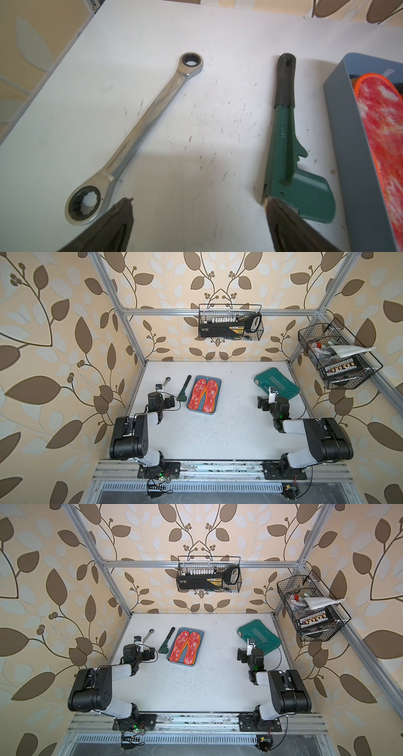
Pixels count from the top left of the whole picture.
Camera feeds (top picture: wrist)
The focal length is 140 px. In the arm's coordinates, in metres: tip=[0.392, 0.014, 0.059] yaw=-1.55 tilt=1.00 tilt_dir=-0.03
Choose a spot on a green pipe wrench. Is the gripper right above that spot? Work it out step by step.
Green pipe wrench: at (283, 141)
Where the gripper would land: (197, 207)
Gap right in the picture ~ 0.096 m
Gap up in the picture ~ 0.060 m
Picture right, in the arm's axes = (cos(yaw), sin(yaw)) = (cos(-1.55), sin(-1.55)) = (0.021, -1.000)
Picture up, in the arm's axes = (-sin(yaw), cos(yaw)) = (1.000, 0.021)
Move = gap right * picture right + gap up * picture up = 0.096 * (0.021, -1.000) + 0.060 * (1.000, 0.021) = (0.062, -0.095) m
Target = tip + move = (0.392, 0.014) + (0.062, -0.095) = (0.454, -0.081) m
Length of the move = sqrt(0.062**2 + (-0.095)**2) = 0.113 m
Lined up (within 0.02 m)? 0.113 >= 0.02, so no
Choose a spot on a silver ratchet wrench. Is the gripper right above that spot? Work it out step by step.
Silver ratchet wrench: at (139, 130)
Where the gripper would land: (197, 207)
Gap right in the picture ~ -0.067 m
Gap up in the picture ~ 0.073 m
Picture right, in the arm's axes = (cos(yaw), sin(yaw)) = (cos(-1.55), sin(-1.55)) = (0.021, -1.000)
Picture up, in the arm's axes = (-sin(yaw), cos(yaw)) = (1.000, 0.021)
Move = gap right * picture right + gap up * picture up = -0.067 * (0.021, -1.000) + 0.073 * (1.000, 0.021) = (0.072, 0.069) m
Target = tip + move = (0.392, 0.014) + (0.072, 0.069) = (0.464, 0.083) m
Length of the move = sqrt(0.072**2 + 0.069**2) = 0.100 m
Lined up (within 0.02 m)? 0.100 >= 0.02, so no
